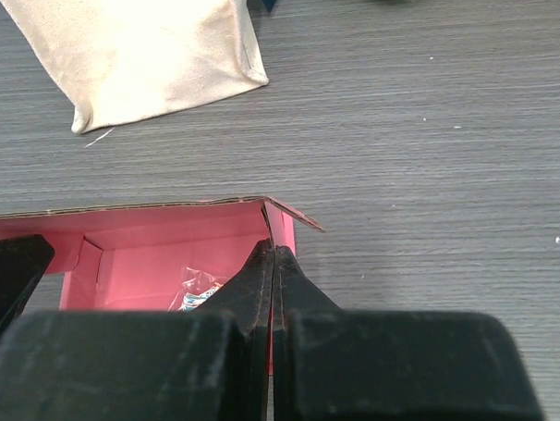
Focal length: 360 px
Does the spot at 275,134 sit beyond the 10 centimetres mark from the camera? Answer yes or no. yes
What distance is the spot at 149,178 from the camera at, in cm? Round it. around 25 centimetres
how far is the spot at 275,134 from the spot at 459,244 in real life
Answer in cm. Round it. around 14 centimetres
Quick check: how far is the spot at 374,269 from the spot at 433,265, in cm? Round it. around 3 centimetres
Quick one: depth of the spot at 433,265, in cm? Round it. around 21 centimetres
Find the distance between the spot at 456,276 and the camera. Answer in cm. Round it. around 20 centimetres
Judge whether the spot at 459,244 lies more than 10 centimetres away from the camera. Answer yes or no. yes
